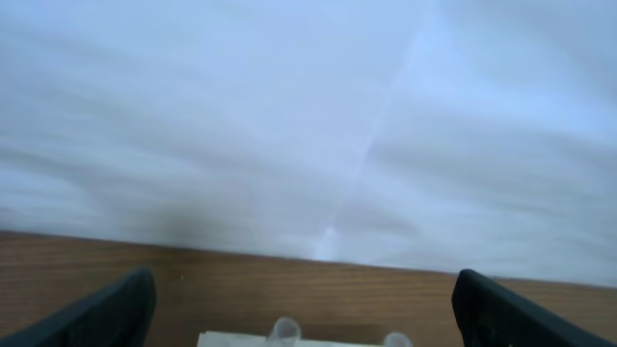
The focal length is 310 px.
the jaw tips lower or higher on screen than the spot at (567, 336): higher
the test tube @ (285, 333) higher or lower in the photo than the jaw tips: lower
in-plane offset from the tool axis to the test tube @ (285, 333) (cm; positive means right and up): (-1.8, -13.7)
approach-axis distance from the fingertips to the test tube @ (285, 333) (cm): 8.4
